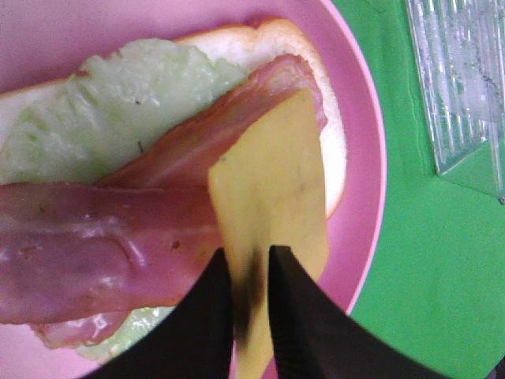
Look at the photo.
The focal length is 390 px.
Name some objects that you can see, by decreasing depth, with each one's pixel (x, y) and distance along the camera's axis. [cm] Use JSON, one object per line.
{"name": "clear plastic container", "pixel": [458, 44], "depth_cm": 21.7}
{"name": "white bread slice", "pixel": [248, 47], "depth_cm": 15.0}
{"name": "bacon slice", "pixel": [185, 155], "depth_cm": 13.5}
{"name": "pink plate", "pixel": [41, 40], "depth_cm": 13.1}
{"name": "bacon slice", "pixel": [68, 251], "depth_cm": 12.2}

